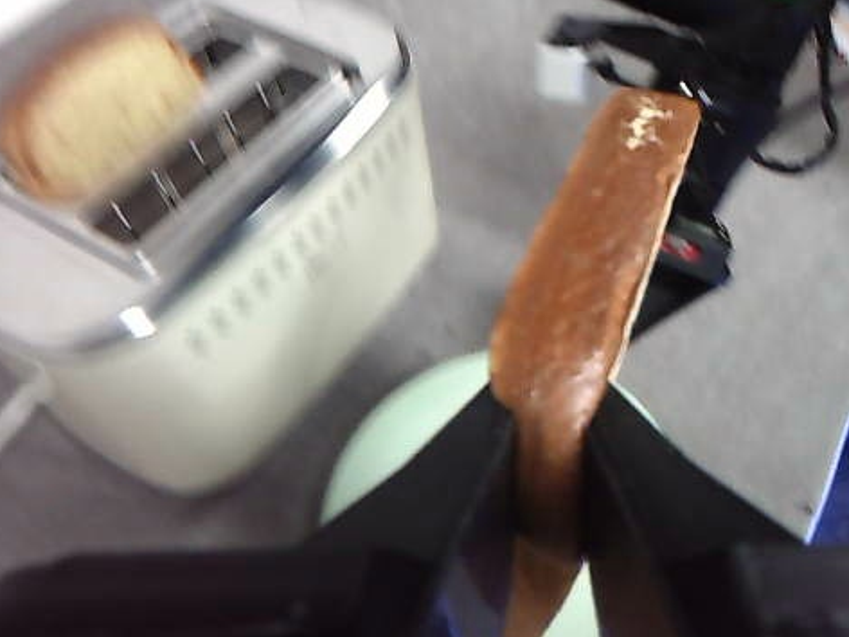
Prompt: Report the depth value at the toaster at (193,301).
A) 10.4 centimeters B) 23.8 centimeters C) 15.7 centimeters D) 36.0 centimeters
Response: D) 36.0 centimeters

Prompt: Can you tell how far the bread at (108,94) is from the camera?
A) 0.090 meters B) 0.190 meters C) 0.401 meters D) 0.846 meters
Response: C) 0.401 meters

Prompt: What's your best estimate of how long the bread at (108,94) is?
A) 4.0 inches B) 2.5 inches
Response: A) 4.0 inches

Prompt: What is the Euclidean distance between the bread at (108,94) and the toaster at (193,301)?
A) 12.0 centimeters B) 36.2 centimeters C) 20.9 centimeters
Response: A) 12.0 centimeters

